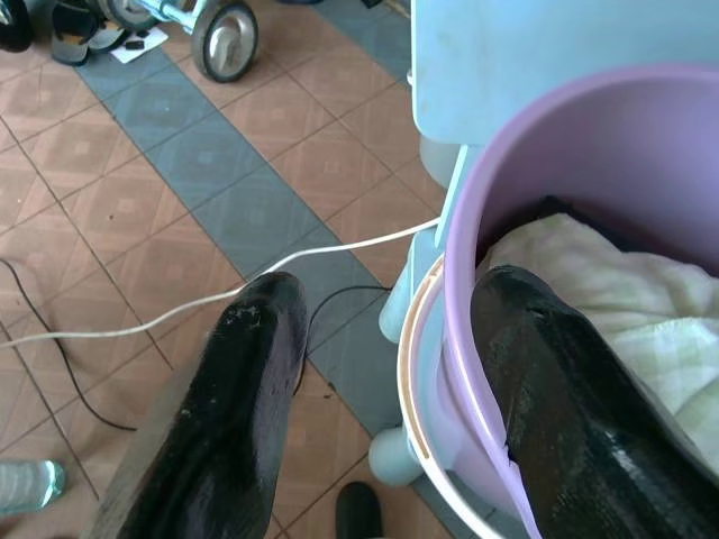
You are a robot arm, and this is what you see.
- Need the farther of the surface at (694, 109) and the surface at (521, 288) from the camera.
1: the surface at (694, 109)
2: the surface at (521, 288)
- 1
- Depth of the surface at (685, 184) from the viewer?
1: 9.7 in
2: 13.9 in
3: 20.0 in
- 2
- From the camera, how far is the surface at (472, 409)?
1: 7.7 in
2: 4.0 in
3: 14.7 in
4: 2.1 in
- 1
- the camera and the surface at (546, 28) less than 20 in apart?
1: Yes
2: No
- 1
